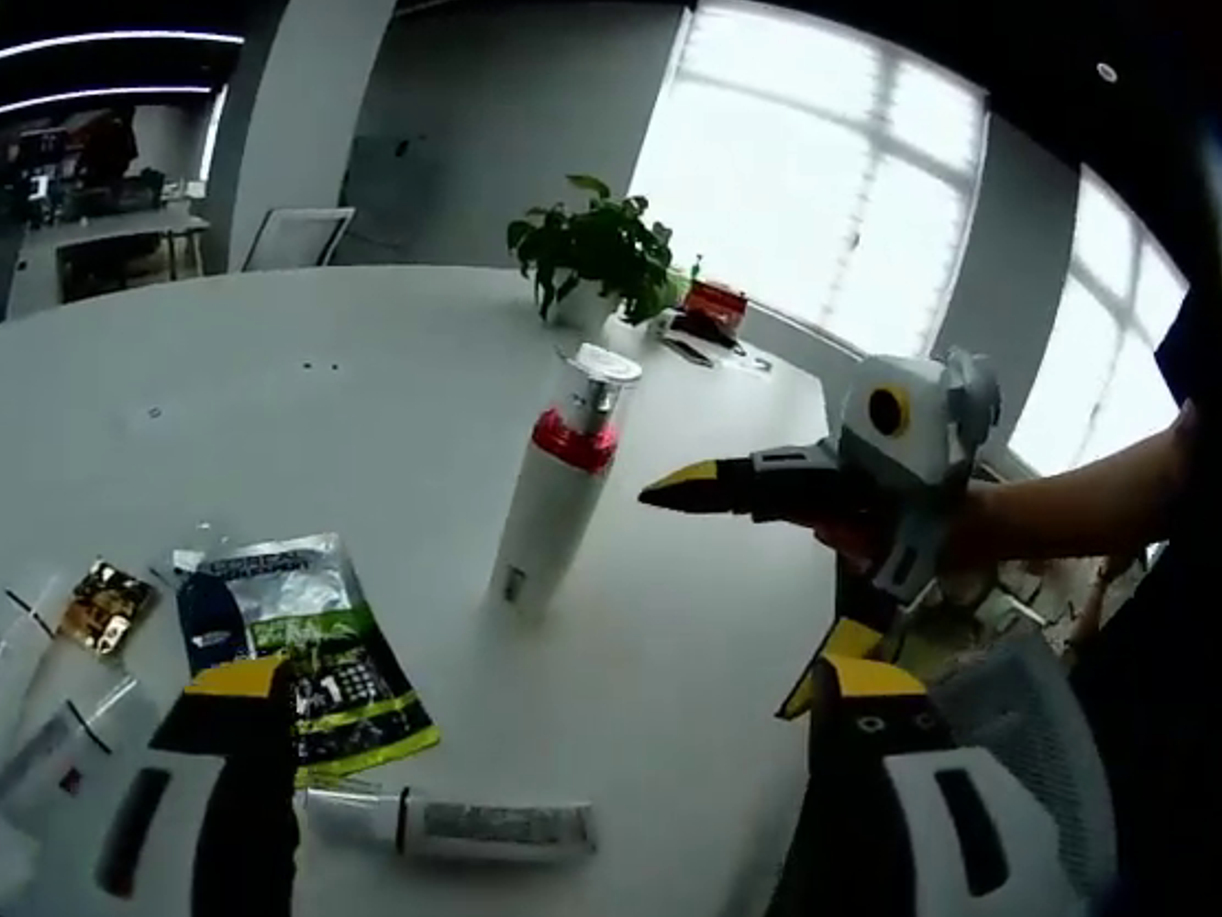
> Which of the white pump bottle @ (x=554, y=491) or the potted plant could a straight wire from the camera reach using the shorter length?
the white pump bottle
> Printing this photo line by line beginning at the top, would the white pump bottle @ (x=554, y=491) start printing later than the white tube?
no
> Looking from the bottom of the picture upward, is the white tube seen later than the potted plant?
no
